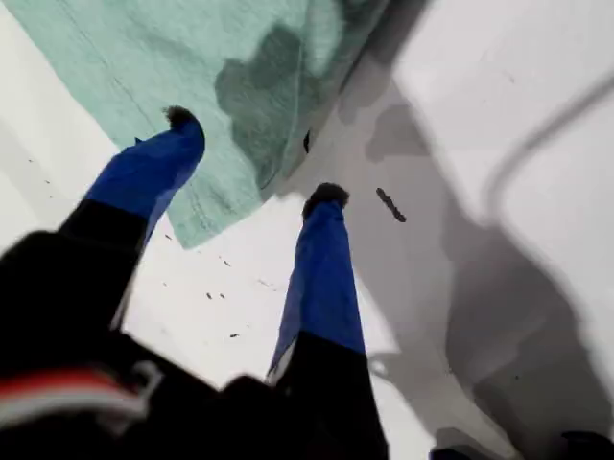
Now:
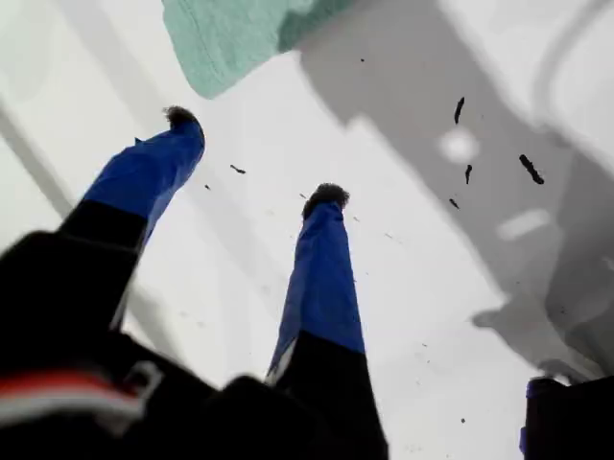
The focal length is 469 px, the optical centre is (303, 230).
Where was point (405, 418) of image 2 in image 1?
out of view
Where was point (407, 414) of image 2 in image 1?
out of view
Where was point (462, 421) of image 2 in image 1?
out of view
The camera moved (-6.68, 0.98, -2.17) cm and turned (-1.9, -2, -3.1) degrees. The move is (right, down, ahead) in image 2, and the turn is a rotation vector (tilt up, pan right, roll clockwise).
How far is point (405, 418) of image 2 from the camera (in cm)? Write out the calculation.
Same point in image 1: out of view, so can't triangulate
Depth ≈ 26.9 cm
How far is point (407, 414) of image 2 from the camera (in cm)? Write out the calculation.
Same point in image 1: out of view, so can't triangulate
Depth ≈ 26.6 cm
